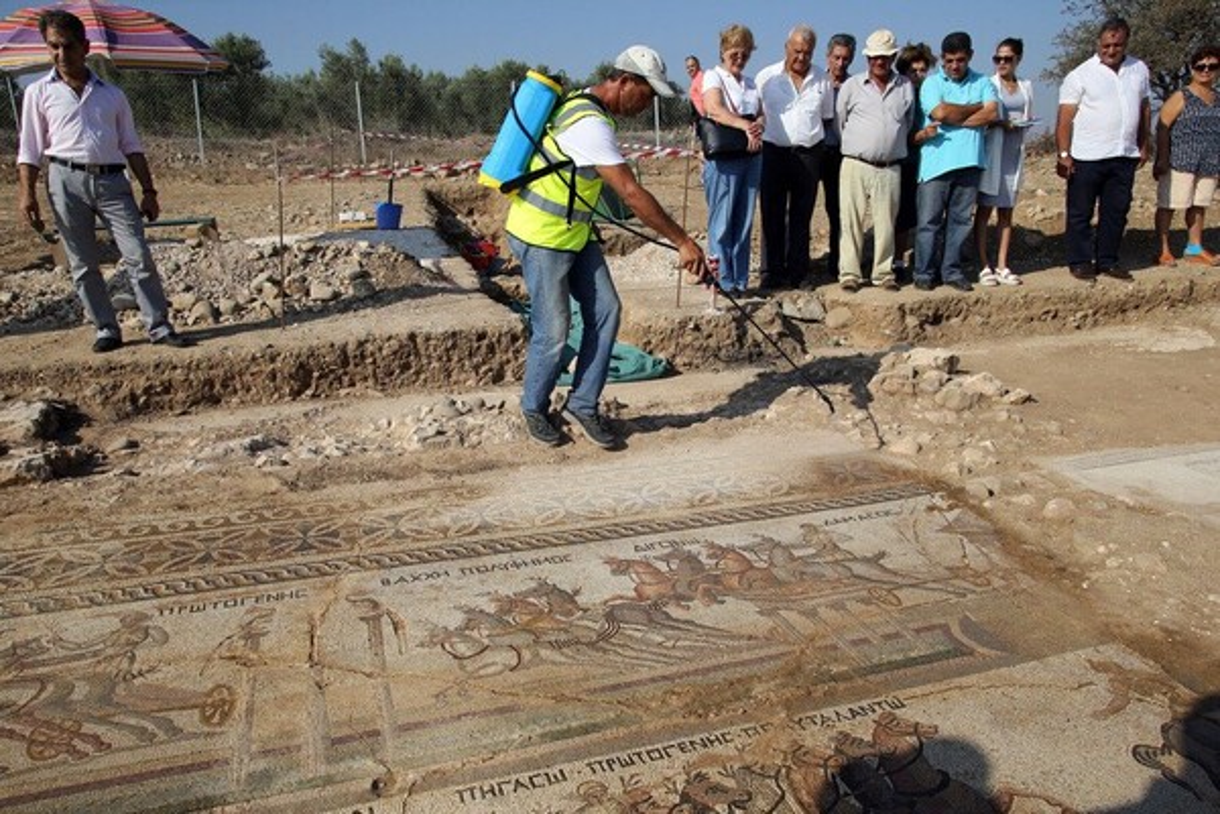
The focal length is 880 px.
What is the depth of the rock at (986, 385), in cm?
454.3
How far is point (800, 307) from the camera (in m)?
6.199
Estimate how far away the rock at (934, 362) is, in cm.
483.2
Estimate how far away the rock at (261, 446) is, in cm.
426.2
